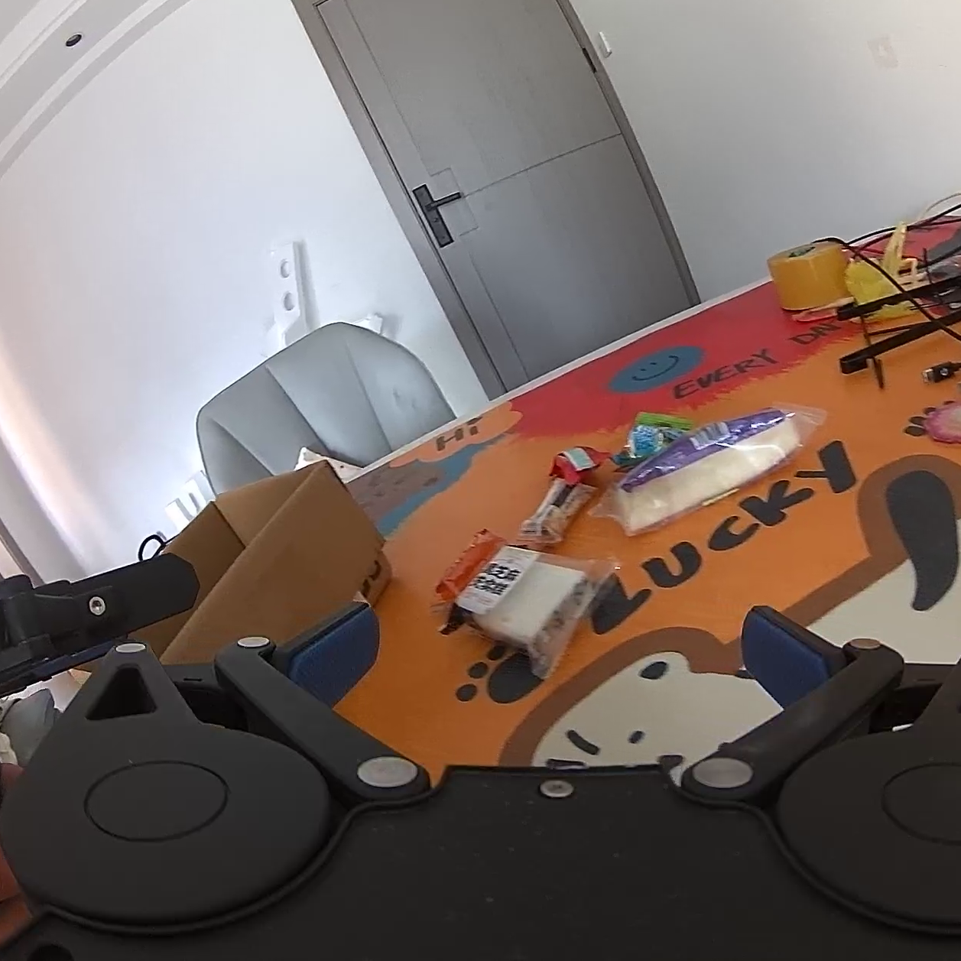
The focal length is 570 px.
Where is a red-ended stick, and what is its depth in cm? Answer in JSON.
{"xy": [568, 484], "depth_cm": 37.6}
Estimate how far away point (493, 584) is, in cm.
29.6
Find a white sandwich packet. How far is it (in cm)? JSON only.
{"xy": [522, 591], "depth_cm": 28.6}
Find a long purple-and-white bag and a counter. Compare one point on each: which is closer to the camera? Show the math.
Long purple-and-white bag: pixel (702, 465), depth ≈ 31.2 cm
Counter: pixel (809, 579), depth ≈ 24.4 cm
Comparison: 24.4 < 31.2
Closer: counter
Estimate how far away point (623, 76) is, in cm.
156.5
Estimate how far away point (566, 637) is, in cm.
27.1
